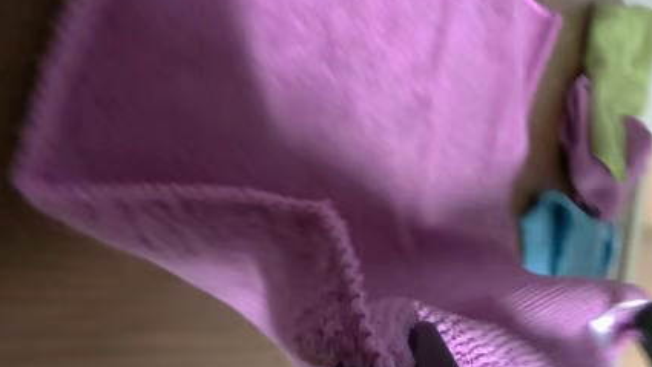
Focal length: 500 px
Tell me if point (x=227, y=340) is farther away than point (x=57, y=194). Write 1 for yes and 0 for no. 1
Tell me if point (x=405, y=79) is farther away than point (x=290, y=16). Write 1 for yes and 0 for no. 1
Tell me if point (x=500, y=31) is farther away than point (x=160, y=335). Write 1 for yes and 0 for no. 1
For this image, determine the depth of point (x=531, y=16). The distance between the camera and point (x=531, y=16) comes out to 32.0 cm.
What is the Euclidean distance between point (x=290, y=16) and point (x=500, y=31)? The segment joining point (x=290, y=16) and point (x=500, y=31) has a length of 17.2 cm.
